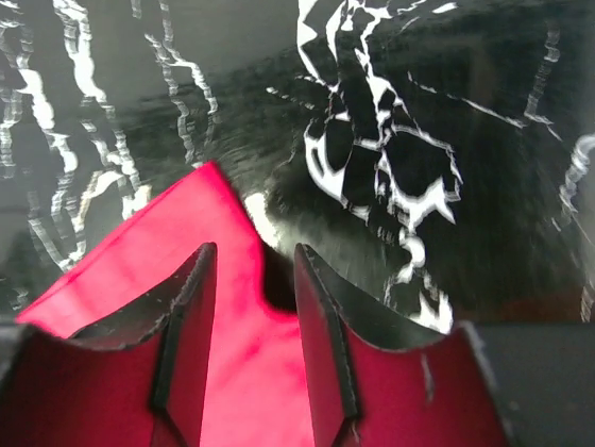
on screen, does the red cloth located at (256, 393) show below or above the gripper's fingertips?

below

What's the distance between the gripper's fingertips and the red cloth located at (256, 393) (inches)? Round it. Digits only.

3

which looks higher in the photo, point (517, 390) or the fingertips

the fingertips

